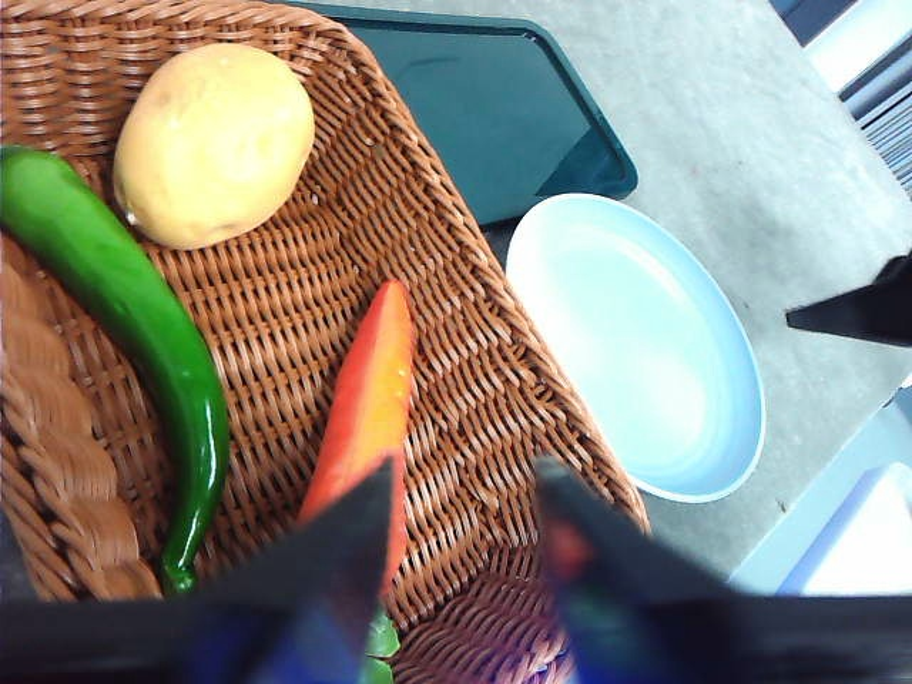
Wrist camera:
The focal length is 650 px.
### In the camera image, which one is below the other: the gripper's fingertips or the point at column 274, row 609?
the point at column 274, row 609

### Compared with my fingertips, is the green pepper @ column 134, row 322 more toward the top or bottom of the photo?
top

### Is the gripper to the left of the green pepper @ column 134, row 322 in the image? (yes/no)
no

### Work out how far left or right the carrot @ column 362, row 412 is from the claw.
left 4.0 cm

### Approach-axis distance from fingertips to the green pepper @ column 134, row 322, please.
about 9.3 cm

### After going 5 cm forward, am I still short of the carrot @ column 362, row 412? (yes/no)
yes

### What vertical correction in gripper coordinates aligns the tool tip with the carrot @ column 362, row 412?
down 4.1 cm

